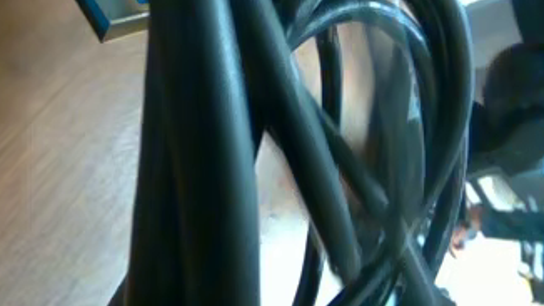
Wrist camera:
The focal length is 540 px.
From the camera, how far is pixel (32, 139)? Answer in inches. 10.3
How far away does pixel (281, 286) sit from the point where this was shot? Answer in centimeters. 36.3
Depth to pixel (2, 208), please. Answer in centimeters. 23.9
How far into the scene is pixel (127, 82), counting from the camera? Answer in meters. 0.320
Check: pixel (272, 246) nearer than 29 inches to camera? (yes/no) Yes
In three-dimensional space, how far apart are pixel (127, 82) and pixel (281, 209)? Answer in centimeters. 14.0
